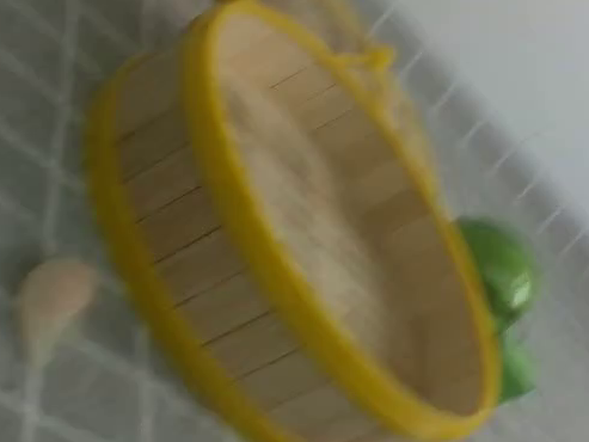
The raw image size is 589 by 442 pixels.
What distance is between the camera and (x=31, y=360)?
1.205 feet

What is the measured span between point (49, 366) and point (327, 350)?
0.322ft

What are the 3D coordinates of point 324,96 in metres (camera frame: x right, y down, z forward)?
(0.015, -0.064, 0.563)

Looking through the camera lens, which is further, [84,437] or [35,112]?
[35,112]

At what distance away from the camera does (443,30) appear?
2.922ft

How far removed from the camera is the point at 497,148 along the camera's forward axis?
97.2cm

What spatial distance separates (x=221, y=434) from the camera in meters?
0.451

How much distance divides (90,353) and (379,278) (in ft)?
0.716

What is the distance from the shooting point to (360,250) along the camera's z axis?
0.581 metres

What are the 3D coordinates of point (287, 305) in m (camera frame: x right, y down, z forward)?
(-0.003, 0.030, 0.383)

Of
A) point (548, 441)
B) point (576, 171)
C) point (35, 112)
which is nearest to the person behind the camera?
point (35, 112)

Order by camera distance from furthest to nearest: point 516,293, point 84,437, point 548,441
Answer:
point 548,441
point 516,293
point 84,437

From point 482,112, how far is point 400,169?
15.08 inches

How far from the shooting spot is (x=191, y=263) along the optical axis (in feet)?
1.307

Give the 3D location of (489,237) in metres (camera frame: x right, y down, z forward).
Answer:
(0.119, 0.010, 0.663)

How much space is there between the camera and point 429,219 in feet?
1.908

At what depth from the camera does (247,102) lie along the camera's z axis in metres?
0.541

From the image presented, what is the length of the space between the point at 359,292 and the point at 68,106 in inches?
6.89

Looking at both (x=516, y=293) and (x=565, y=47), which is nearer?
(x=516, y=293)

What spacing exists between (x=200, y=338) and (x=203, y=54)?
12.3 cm

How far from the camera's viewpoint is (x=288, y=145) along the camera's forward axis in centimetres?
56.4
